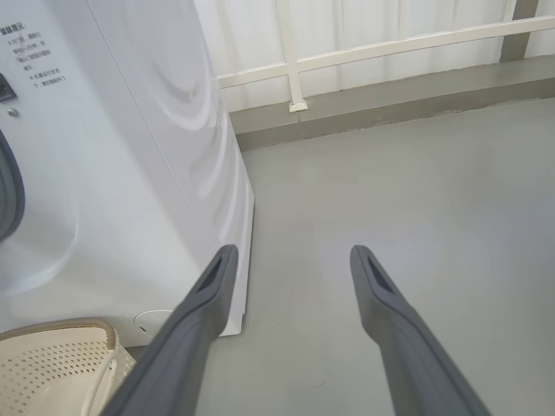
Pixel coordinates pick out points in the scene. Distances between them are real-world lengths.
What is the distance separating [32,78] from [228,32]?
2.722ft

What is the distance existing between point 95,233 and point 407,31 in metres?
1.110

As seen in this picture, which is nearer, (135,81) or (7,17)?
(7,17)

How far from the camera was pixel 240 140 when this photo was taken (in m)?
0.995

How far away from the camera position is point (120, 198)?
0.958 feet

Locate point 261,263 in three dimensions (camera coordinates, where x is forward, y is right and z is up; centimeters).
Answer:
(61.1, -3.4, -12.2)

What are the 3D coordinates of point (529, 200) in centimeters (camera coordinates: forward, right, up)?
(57.8, 54.7, 1.7)

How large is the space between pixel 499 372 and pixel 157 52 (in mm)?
606

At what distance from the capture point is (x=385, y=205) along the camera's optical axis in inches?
26.41

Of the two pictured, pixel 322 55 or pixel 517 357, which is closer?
pixel 517 357

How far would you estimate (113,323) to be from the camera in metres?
0.445

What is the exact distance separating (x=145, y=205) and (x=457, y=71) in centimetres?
125.7

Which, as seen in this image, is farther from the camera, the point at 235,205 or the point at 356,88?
the point at 356,88

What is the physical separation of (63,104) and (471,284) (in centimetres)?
60.5

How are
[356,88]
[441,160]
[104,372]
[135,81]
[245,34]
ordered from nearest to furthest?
[135,81], [104,372], [441,160], [245,34], [356,88]

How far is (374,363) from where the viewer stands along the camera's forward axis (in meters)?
0.410

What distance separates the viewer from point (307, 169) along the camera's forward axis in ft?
2.888

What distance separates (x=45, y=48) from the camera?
20.6 centimetres

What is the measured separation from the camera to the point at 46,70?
215 mm

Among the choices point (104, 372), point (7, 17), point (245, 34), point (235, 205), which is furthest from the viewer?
point (245, 34)

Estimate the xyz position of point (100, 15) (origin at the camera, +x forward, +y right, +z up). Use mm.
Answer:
(240, -155, 168)

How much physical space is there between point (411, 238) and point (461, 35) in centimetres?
81.0

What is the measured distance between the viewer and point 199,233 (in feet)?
1.257
